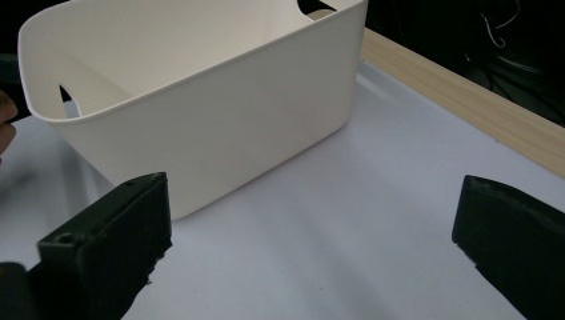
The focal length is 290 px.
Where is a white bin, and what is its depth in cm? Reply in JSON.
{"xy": [208, 83], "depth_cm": 18.6}
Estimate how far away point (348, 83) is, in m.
0.273
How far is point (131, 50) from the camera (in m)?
0.310
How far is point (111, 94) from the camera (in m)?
0.321
